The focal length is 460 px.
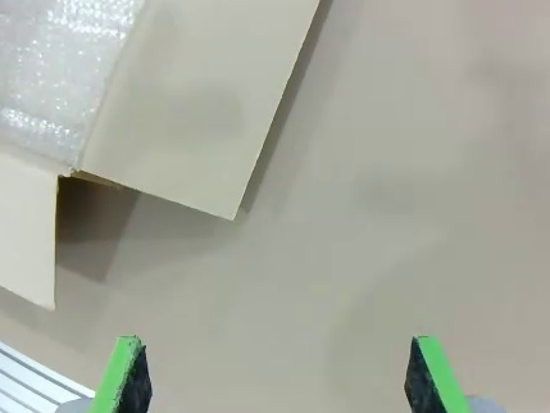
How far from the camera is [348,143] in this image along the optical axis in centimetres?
38.6

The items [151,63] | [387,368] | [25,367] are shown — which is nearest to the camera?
[151,63]

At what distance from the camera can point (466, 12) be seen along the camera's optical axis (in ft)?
1.264

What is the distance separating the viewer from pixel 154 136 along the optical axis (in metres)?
0.320

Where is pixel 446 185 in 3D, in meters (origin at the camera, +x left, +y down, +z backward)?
(-0.146, -0.019, -0.378)

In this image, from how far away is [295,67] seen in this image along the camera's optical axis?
39.2 cm

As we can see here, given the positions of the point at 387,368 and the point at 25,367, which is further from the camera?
the point at 25,367

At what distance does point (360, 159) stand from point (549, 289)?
0.693ft

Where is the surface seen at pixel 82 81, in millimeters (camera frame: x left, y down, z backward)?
(179, -116, -396)

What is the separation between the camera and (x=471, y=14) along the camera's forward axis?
38.5 centimetres

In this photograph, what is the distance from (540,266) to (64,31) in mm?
500

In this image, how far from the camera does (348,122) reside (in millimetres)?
386

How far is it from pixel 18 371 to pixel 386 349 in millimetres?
491

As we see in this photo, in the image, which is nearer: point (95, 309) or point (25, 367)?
point (95, 309)

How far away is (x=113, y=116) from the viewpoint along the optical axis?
30.3 cm

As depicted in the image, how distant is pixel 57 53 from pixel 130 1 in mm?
86

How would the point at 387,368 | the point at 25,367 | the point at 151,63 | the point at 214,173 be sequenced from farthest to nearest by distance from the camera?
1. the point at 25,367
2. the point at 387,368
3. the point at 214,173
4. the point at 151,63

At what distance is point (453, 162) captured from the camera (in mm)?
379

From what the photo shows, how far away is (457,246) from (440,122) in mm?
109

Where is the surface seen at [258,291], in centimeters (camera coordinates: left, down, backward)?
(1.4, 7.1, -38.5)

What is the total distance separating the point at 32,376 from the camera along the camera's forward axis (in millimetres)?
542

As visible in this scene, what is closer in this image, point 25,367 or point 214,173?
point 214,173

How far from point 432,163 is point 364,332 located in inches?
6.13
